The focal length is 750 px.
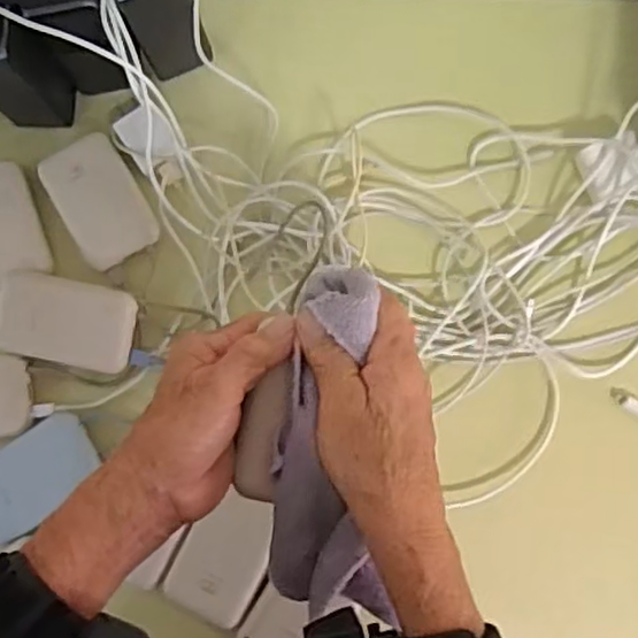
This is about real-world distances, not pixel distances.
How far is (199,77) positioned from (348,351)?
0.314 meters

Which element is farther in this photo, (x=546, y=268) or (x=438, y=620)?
(x=546, y=268)

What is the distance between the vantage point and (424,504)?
36.1cm

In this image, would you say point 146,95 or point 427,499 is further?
point 146,95

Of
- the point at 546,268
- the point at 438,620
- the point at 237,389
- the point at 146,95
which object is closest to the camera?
the point at 438,620

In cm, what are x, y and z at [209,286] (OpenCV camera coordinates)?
(-8.4, -2.5, 57.0)

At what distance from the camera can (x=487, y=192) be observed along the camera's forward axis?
58.9 centimetres

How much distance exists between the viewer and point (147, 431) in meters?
0.366

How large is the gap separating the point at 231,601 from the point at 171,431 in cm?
23.3

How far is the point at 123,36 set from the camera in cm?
49.8

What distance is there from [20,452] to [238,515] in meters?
0.174

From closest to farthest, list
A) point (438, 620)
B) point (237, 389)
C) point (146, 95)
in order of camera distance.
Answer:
1. point (438, 620)
2. point (237, 389)
3. point (146, 95)

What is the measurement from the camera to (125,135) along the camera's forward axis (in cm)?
58.3

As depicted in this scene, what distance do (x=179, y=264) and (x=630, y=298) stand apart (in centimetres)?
33.9

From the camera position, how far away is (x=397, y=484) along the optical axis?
35.8 centimetres

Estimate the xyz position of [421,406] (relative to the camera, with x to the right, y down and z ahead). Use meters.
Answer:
(0.051, 0.044, 0.381)

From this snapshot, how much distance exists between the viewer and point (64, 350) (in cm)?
54.0

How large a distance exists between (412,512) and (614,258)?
1.049 ft

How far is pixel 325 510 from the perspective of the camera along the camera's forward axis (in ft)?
1.305

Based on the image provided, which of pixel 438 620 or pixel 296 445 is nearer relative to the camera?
pixel 438 620

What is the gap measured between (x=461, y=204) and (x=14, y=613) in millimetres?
417

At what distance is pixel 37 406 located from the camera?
566mm

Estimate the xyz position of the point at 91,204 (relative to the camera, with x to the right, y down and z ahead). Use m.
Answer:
(-0.179, -0.090, 0.575)
